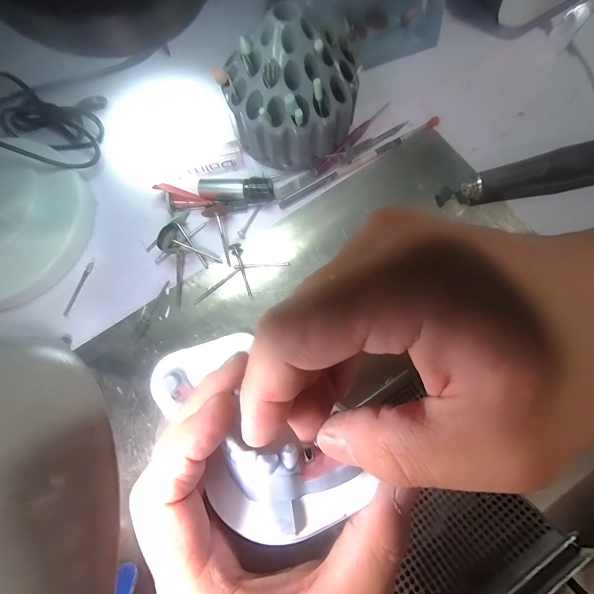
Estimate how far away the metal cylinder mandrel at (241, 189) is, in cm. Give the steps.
Endpoints: (197, 192), (274, 190)
Physical span: about 6.3 cm
Span in the image = sqrt((274 - 197)^2 + (192 - 190)^2) = 77 px
Focal length: about 320 px
Distance = focal length * physical span / span in the image = 320 * 6.3 / 77 = 26.2 cm
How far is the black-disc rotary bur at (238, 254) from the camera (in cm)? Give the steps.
Endpoints: (230, 244), (253, 300)
Physical span: about 4.7 cm
Span in the image = sqrt((253 - 230)^2 + (300 - 244)^2) = 61 px
Distance = focal length * physical span / span in the image = 320 * 4.7 / 61 = 24.7 cm
